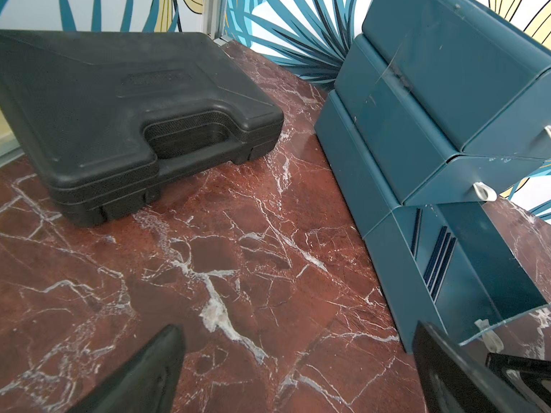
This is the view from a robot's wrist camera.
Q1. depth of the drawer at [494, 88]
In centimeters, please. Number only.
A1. 17.8

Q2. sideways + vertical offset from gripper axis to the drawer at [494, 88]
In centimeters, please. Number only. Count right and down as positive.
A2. (14.4, -7.4)

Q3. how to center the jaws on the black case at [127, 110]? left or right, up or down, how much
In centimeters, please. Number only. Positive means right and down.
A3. (-15.3, -5.4)

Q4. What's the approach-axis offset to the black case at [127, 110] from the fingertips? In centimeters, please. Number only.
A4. 16.3

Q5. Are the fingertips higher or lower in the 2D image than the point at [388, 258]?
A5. lower

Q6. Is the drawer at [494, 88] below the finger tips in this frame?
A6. no

